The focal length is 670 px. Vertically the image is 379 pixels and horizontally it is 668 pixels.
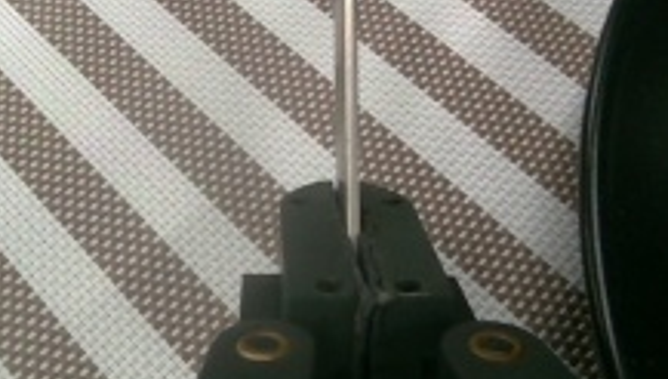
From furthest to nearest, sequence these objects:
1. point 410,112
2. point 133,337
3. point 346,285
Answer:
point 410,112 > point 133,337 > point 346,285

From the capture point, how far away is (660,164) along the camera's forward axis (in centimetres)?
10.8

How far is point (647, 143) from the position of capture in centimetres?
10.7

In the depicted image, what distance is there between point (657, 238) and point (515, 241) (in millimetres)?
25

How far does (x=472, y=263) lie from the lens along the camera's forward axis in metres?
0.12

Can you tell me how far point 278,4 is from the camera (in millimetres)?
141

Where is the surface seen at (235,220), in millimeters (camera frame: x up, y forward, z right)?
(-6, 121, -18)

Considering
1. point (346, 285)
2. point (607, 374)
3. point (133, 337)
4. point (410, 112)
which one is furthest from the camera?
point (410, 112)

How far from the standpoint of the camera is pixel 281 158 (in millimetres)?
127

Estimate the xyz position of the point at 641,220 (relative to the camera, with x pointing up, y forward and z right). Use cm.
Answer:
(-0.5, 10.1, 4.5)

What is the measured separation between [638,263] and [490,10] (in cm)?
6.7

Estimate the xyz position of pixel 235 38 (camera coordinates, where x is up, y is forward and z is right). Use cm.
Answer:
(3.1, 13.7, -2.1)

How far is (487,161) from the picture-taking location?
129mm

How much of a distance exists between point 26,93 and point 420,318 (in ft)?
0.33

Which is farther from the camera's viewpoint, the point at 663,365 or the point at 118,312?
the point at 118,312

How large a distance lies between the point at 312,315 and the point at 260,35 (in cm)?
8.7

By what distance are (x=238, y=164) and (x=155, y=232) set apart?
2.0 cm

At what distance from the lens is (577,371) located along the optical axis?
11.4 centimetres

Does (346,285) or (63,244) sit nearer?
(346,285)

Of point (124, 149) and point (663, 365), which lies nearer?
point (663, 365)

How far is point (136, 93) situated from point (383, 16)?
0.05 metres

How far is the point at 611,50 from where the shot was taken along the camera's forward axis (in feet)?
0.35

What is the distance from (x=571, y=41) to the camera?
0.14m
